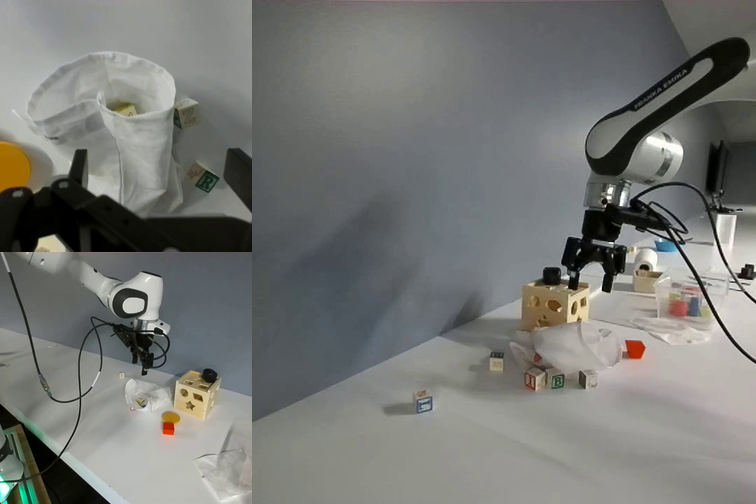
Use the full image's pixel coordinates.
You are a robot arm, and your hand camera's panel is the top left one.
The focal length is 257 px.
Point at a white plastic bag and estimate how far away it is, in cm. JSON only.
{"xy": [143, 147], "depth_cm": 27.5}
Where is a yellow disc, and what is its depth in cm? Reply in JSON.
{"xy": [1, 167], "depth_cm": 32.7}
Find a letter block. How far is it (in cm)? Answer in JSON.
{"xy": [128, 110], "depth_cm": 31.8}
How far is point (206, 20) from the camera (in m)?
0.34
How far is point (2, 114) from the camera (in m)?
0.33
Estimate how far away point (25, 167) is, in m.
0.33
